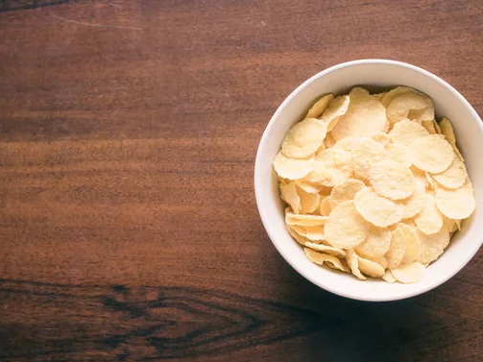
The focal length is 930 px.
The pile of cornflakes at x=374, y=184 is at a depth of 53.8 centimeters.
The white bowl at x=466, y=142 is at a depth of 54.7 centimeters.
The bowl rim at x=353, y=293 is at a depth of 53.2 centimeters.
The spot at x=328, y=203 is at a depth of 54.3 centimeters.
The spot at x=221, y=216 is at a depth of 60.2 centimeters.
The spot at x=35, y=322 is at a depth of 62.6 centimeters.
